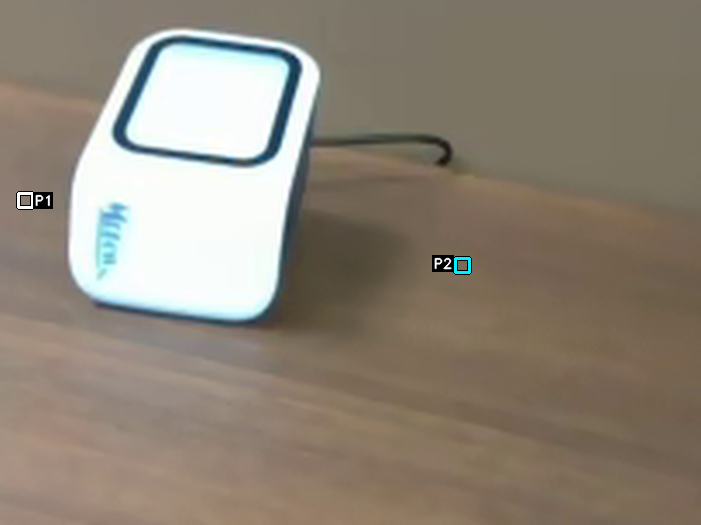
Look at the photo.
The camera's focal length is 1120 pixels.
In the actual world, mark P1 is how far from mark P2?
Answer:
21.7 centimetres.
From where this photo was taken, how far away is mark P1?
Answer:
56.2 centimetres.
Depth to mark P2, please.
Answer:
54.1 centimetres.
